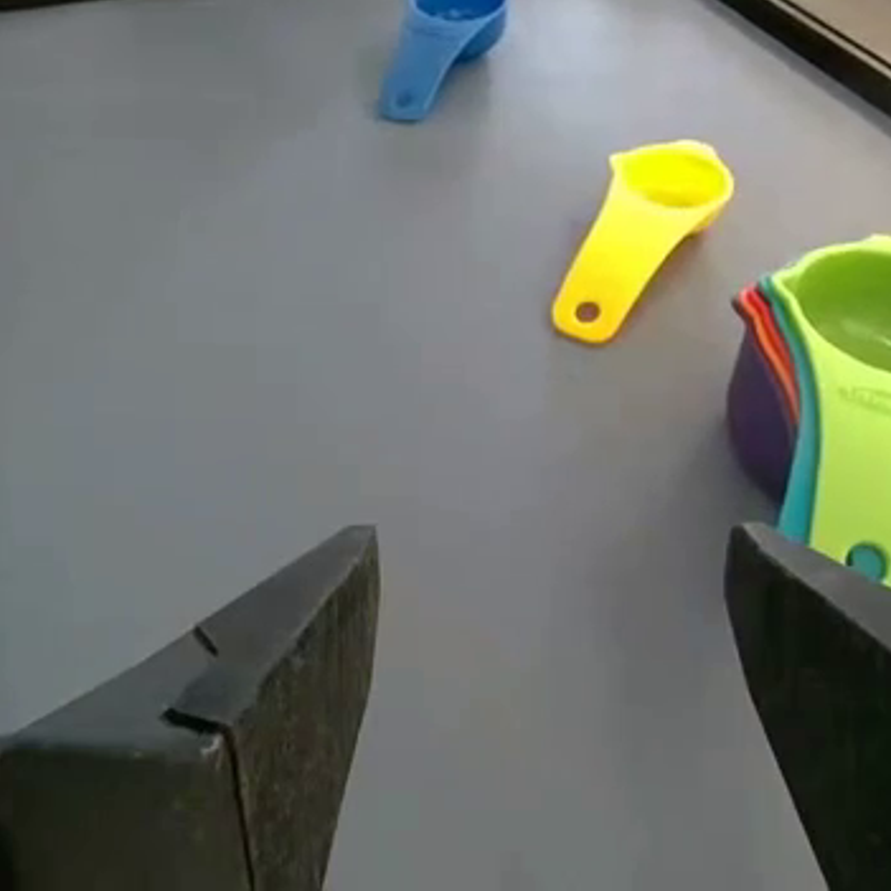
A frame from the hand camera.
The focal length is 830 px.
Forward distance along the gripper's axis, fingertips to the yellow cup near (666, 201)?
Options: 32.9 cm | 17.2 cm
32.9 cm
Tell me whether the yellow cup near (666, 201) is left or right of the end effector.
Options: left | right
right
